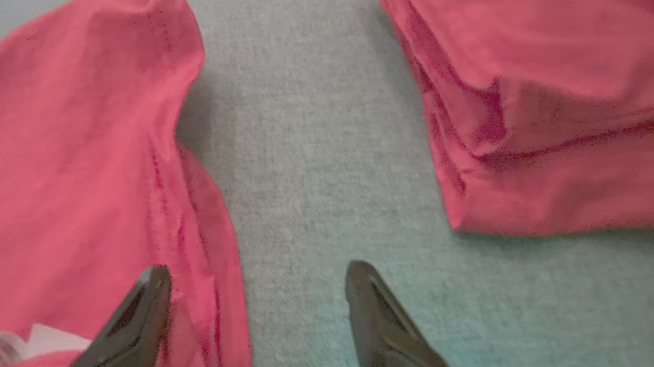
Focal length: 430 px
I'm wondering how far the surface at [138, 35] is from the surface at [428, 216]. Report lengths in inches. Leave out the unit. 4.8
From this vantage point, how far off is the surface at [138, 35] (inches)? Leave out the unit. 6.2
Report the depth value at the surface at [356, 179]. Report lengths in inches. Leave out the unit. 5.9
